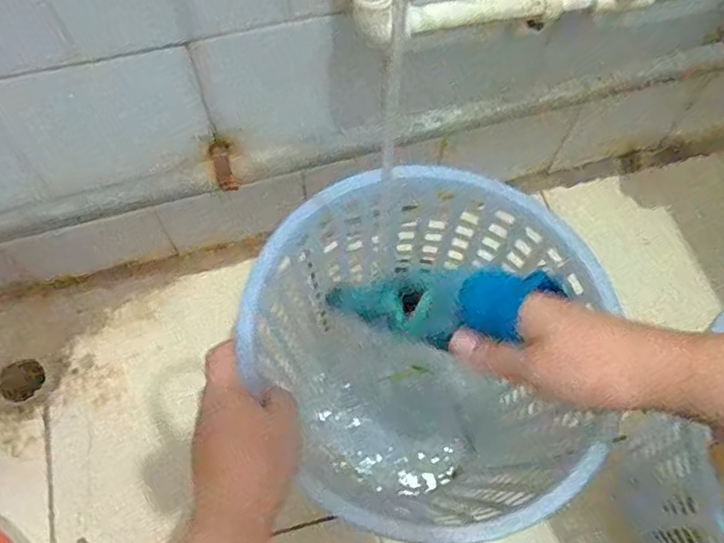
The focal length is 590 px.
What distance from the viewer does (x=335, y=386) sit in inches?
22.91

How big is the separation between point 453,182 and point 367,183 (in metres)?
0.07

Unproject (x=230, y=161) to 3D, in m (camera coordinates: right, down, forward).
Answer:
(-0.110, -0.092, 0.492)

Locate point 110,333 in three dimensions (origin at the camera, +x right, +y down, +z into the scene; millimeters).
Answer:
(-275, 68, 639)

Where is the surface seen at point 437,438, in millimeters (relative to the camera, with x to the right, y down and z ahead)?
(74, 164, 580)

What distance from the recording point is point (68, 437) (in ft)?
1.96

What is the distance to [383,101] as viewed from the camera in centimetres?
50.6

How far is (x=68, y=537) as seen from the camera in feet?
1.82

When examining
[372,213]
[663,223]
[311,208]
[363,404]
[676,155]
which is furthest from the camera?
[676,155]

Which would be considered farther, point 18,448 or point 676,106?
point 676,106

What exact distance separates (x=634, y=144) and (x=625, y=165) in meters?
0.03

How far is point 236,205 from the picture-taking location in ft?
2.13

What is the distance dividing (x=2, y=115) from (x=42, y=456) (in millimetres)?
341

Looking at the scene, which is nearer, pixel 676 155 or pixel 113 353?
pixel 113 353

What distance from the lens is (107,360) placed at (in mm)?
629

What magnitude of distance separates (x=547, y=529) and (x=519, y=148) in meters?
0.43

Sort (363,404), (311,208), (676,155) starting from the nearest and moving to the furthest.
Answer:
(311,208)
(363,404)
(676,155)

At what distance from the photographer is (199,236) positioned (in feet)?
2.16

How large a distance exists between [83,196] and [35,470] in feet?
0.94

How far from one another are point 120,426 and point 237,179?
0.968 ft

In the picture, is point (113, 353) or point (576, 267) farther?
point (113, 353)

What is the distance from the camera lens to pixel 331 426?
22.73 inches

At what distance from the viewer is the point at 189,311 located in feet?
2.13
